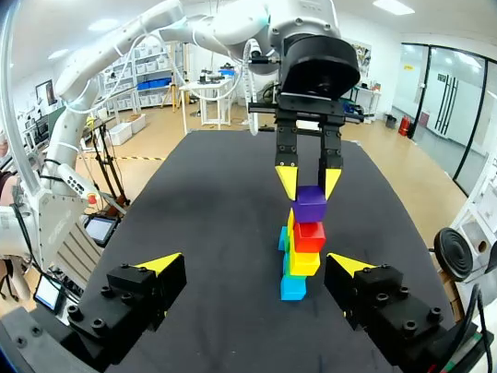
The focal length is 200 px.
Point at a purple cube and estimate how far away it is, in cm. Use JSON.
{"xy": [310, 199], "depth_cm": 19.8}
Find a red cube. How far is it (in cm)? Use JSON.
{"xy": [308, 234], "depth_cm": 20.4}
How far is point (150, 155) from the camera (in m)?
2.070
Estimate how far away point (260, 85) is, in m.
3.770
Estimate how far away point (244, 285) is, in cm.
26.5
